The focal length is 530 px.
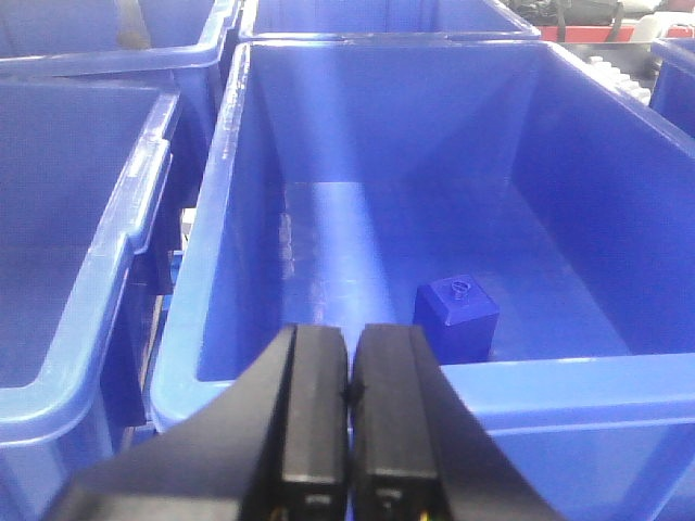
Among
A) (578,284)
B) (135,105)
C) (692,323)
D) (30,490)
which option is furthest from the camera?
(578,284)

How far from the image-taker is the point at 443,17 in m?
0.960

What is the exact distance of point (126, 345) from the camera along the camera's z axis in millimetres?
289

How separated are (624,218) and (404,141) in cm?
27.0

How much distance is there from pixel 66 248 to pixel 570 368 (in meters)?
0.495

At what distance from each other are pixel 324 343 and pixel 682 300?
0.378 m

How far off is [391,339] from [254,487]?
0.056m

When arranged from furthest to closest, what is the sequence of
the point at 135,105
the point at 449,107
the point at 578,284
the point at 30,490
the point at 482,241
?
the point at 449,107, the point at 482,241, the point at 578,284, the point at 135,105, the point at 30,490

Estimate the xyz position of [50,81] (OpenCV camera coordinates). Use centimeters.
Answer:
(-24.7, -13.4, 46.7)

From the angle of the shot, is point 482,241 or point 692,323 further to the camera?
point 482,241

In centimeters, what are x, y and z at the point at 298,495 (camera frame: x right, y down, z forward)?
(-0.5, 3.7, 7.8)

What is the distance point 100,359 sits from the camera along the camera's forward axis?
234 mm

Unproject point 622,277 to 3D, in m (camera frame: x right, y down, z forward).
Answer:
(0.245, 0.035, 0.461)

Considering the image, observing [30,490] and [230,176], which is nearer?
[30,490]

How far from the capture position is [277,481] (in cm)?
7.8

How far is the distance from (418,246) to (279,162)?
8.02 inches

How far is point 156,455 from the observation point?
0.223ft

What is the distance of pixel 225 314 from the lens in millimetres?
288

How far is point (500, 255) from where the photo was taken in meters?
0.559

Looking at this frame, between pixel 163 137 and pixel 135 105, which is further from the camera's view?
pixel 135 105

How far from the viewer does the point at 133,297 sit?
0.299 m

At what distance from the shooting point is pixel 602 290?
0.490 meters

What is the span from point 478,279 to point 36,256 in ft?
1.439
